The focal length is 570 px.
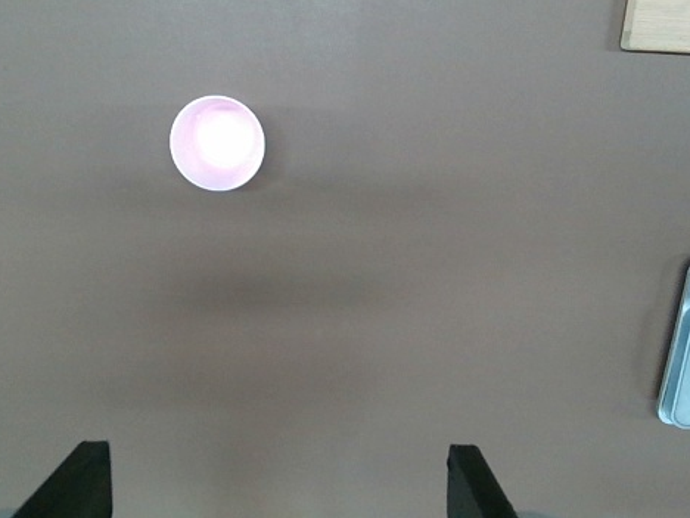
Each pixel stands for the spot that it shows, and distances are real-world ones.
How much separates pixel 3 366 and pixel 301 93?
1.360 feet

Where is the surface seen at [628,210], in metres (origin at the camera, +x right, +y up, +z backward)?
(0.294, 0.051, -0.603)

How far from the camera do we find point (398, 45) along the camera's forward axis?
0.525 meters

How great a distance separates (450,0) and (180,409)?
49.4 centimetres

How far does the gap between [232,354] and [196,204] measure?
165 mm

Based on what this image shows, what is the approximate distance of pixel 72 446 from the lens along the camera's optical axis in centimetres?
61.5

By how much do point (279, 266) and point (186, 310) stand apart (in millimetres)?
106

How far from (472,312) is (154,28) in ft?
1.383

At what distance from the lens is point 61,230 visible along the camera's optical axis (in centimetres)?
54.1

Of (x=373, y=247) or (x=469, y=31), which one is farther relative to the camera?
(x=373, y=247)

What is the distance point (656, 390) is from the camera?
677 millimetres

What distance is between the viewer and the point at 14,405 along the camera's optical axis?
592 mm

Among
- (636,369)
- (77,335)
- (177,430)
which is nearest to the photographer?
(77,335)

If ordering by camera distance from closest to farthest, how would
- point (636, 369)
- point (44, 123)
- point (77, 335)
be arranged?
point (44, 123), point (77, 335), point (636, 369)

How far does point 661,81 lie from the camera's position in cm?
56.4

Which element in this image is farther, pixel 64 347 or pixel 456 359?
pixel 456 359

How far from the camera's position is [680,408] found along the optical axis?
0.656m

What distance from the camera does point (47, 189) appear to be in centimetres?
52.7

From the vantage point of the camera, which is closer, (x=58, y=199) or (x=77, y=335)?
(x=58, y=199)

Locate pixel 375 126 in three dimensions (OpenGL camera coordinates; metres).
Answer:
(0.028, 0.127, -0.546)

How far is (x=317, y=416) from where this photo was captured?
638 mm

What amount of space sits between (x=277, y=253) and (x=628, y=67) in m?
0.387

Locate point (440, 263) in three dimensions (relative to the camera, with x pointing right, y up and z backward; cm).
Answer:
(9.8, -0.4, -59.8)
